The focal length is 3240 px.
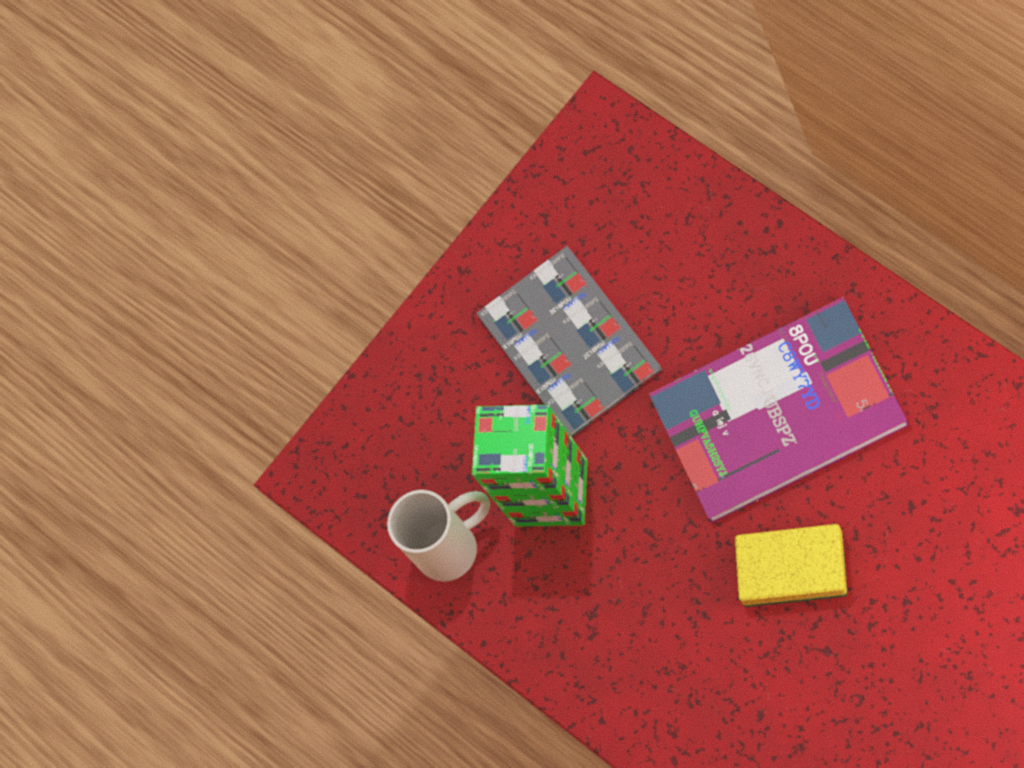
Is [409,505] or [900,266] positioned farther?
[900,266]

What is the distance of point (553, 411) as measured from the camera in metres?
3.403

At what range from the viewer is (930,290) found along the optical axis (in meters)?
4.094

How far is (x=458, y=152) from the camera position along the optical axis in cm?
432.2

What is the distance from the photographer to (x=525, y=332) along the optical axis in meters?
3.441

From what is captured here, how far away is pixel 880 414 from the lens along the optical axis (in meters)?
3.311

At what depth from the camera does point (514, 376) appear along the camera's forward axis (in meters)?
3.440

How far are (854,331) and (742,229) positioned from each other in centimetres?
17.7

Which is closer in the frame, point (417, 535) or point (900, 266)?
point (417, 535)

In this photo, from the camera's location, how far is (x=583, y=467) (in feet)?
11.049

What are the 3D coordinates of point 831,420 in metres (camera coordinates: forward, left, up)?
(3.321, -0.328, -0.037)

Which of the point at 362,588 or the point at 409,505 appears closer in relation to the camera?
the point at 409,505

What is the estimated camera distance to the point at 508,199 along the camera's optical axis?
11.519 feet

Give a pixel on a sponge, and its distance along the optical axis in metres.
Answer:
(791, 565), 3.267 metres

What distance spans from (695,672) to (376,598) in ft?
3.042

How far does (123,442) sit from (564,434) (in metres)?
1.160

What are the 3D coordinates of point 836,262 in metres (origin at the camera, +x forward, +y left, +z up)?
(3.394, -0.340, 0.127)

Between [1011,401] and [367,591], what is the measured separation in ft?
3.681
